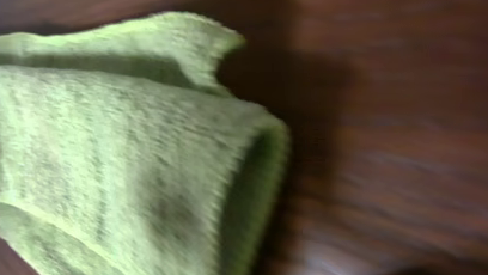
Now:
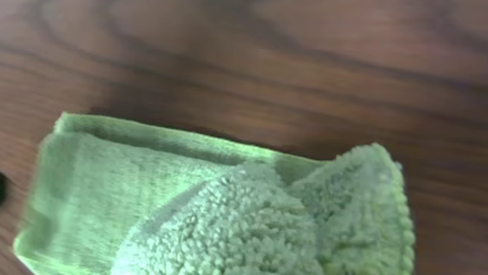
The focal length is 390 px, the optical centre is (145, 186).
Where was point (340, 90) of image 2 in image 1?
out of view
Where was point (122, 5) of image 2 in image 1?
out of view
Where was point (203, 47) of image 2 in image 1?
out of view
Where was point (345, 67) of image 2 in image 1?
out of view
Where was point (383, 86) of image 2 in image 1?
out of view
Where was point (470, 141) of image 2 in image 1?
out of view
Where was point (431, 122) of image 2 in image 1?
out of view
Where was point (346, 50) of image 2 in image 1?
out of view
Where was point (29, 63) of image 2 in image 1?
out of view
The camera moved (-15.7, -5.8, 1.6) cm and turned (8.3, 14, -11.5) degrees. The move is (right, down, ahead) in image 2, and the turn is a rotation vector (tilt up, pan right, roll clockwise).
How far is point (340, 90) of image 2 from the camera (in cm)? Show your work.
Match in image 1: out of view, so can't triangulate
Estimated depth: about 17.8 cm
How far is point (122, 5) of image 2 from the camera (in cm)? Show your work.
Match in image 1: out of view, so can't triangulate
Estimated depth: about 27.1 cm
